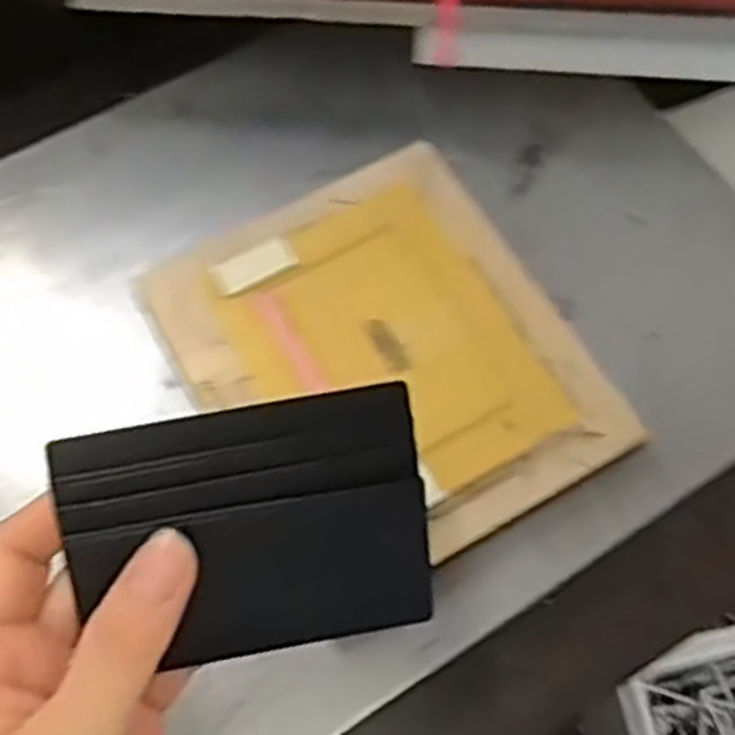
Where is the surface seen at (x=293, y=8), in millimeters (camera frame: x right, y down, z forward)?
(-34, -165, 439)

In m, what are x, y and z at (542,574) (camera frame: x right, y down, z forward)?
(0.074, 0.087, 0.411)

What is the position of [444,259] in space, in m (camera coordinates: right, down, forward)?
(0.035, -0.048, 0.433)

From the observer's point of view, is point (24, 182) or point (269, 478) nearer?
point (269, 478)

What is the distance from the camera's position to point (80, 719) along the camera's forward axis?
241 millimetres

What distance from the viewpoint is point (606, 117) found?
0.493m

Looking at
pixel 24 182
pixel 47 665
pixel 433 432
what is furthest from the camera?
pixel 24 182

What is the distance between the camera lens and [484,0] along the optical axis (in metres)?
0.430

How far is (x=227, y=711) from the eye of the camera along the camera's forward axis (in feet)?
1.284

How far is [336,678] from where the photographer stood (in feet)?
1.300

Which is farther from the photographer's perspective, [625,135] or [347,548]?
[625,135]

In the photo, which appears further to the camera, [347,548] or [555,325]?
[555,325]

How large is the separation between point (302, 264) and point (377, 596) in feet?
0.611

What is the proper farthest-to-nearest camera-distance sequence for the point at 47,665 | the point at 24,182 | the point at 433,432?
1. the point at 24,182
2. the point at 433,432
3. the point at 47,665

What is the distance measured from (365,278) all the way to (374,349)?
0.034 m

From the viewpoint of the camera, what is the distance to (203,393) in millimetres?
420

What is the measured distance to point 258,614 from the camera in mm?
287

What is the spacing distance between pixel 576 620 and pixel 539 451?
3.28 inches

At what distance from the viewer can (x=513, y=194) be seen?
0.485m

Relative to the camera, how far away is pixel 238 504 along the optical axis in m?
0.273

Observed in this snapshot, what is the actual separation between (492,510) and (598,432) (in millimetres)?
57

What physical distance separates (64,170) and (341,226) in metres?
0.149

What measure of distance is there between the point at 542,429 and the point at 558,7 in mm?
188
